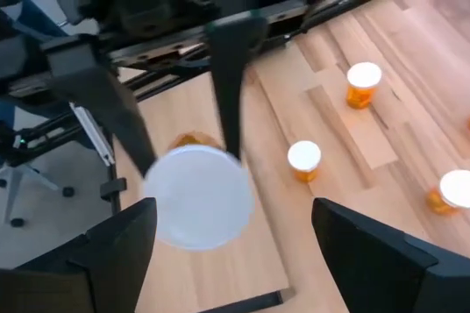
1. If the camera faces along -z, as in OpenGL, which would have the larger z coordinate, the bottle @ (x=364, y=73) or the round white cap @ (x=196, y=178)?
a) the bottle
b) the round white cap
b) the round white cap
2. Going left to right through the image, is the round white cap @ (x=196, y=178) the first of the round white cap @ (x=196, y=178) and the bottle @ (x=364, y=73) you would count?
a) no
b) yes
b) yes
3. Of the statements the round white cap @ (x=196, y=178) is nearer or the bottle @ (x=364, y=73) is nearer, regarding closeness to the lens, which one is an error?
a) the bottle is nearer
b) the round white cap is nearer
a) the bottle is nearer
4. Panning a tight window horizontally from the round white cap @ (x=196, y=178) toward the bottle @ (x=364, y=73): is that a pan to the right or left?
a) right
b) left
a) right
